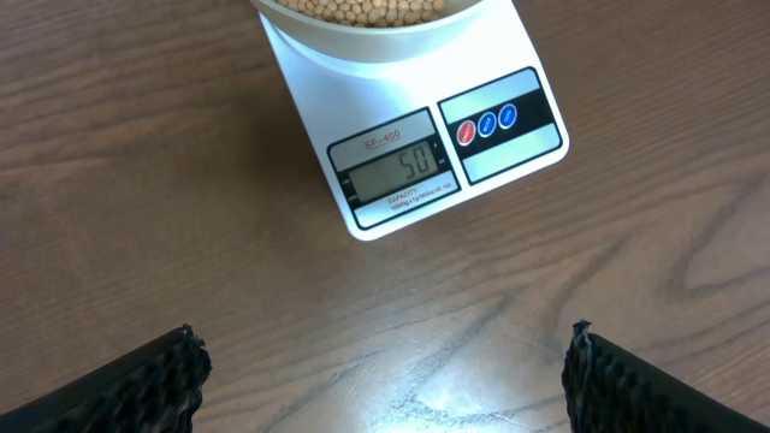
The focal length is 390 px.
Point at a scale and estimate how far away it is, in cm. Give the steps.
Location: (434, 125)
Edge pixels: (308, 132), (529, 41)
Size in pixels = √((529 − 308)² + (132 − 41)²) = 239 px
True size ≈ 14.9 cm
Distance from the camera = focal length × true size / size in pixels = 390 × 14.9 / 239 = 24.3 cm
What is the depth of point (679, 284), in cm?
25.6
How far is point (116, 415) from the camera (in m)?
0.070
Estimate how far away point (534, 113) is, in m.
0.242
